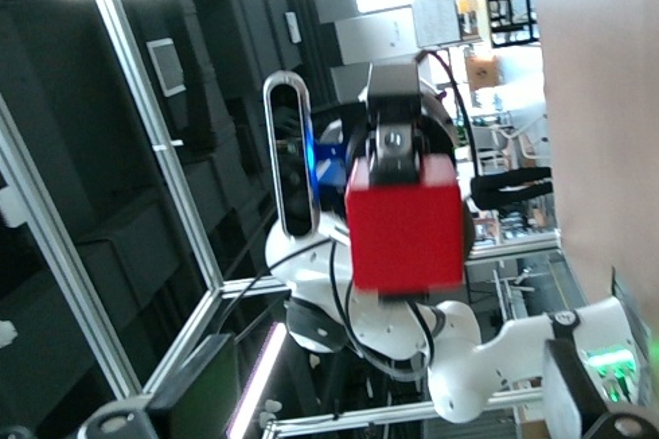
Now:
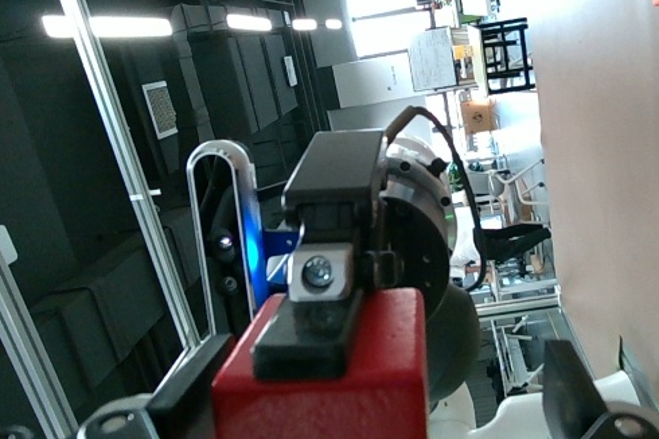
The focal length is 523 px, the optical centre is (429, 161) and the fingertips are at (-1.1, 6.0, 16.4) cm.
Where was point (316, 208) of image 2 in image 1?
[387, 106]
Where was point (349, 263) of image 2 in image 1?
[411, 135]
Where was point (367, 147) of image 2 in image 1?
[412, 71]
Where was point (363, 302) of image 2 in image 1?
[421, 156]
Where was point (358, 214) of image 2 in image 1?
[412, 110]
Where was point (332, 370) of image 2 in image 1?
[413, 178]
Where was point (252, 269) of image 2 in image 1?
[310, 169]
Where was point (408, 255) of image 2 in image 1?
[434, 146]
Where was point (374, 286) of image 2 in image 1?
[424, 151]
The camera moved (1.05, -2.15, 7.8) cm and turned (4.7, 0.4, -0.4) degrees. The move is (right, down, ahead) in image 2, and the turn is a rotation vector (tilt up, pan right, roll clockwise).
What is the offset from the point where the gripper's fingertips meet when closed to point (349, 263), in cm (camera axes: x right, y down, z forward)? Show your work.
Same point in image 1: (411, 135)
Lens distortion: small
Without the rotation = (411, 135) rotated by (-4.7, -0.4, 0.4) degrees = (407, 178)
Disparity in y = 178 - 263 = -85 px
Pixels from centre = 178 - 161 = 17 px
Depth = (focal length · move down - pixels from centre · move ahead) / disparity = (523 · (-2.15) - 17 · 7.8) / (-85) = (-1124.45 - 132.6) / (-85) = -1257.05 / (-85) = 14.8 cm
Right of the camera = (x - centre x) · depth / focal length = (349 - 429) · 14.8 / 523 = -2.3 cm
Down from the camera = (y - centre y) · depth / focal length = (263 - 161) · 14.8 / 523 = 2.9 cm
From the fingertips = (right, down, depth) - fingertips = (-2.3, 2.9, 14.8) - (-1.1, 6.0, 16.4) = (-1.2, -3.1, -1.6) cm
Between the fingers? no
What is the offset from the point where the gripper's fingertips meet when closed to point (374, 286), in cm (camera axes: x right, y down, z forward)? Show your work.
Same point in image 1: (424, 151)
Lens distortion: small
Without the rotation = (424, 151) rotated by (-4.7, -0.4, 0.4) degrees = (420, 194)
Disparity in y = 194 - 286 = -92 px
Pixels from centre = 194 - 161 = 33 px
Depth = (focal length · move down - pixels from centre · move ahead) / disparity = (523 · (-2.15) - 33 · 7.8) / (-92) = (-1124.45 - 257.4) / (-92) = -1381.85 / (-92) = 15.0 cm
Right of the camera = (x - centre x) · depth / focal length = (374 - 429) · 15.0 / 523 = -1.6 cm
Down from the camera = (y - centre y) · depth / focal length = (286 - 161) · 15.0 / 523 = 3.6 cm
From the fingertips = (right, down, depth) - fingertips = (-1.6, 3.6, 15.0) - (-1.1, 6.0, 16.4) = (-0.5, -2.4, -1.4) cm
Between the fingers? no
